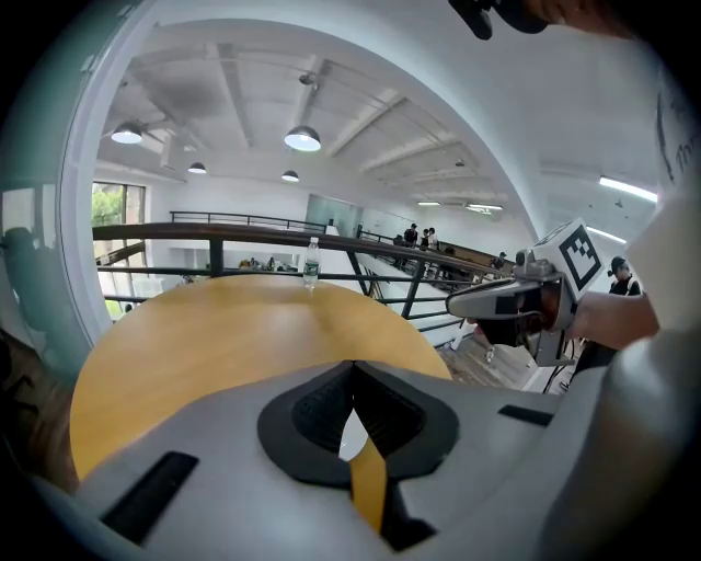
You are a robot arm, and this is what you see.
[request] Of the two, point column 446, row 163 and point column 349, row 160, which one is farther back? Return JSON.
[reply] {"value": "point column 349, row 160"}
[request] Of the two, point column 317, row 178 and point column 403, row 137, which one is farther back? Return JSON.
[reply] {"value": "point column 317, row 178"}
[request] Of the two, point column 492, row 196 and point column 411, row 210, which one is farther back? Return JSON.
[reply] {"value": "point column 411, row 210"}
